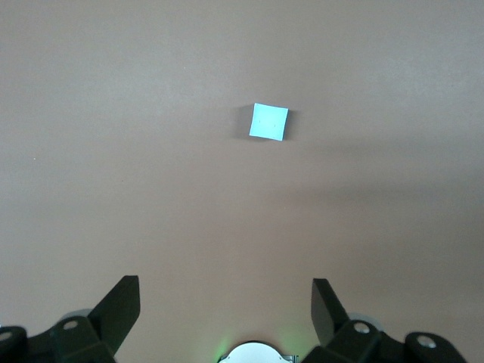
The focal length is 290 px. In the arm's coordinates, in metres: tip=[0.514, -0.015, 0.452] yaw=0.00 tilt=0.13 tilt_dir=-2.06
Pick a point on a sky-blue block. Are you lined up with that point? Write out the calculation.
Sky-blue block: at (269, 117)
Spot straight below the gripper: (252, 171)
Error right in the image ≈ 0.034 m
Error up in the image ≈ 0.107 m
Image right, in the arm's axes = (cos(yaw), sin(yaw)) = (cos(0.00), sin(0.00)) = (1.000, 0.000)
Image up, in the arm's axes = (-sin(yaw), cos(yaw)) = (0.000, 1.000)
Move = error right × image right + error up × image up = 0.034 × (1.000, 0.000) + 0.107 × (0.000, 1.000) = (0.034, 0.107) m
Goal = tip + move = (0.514, -0.015) + (0.034, 0.107) = (0.548, 0.092) m
Length of the move = √(0.034² + 0.107²) = 0.112 m
Lined up (within 0.02 m)? 0.112 ≥ 0.02, so no
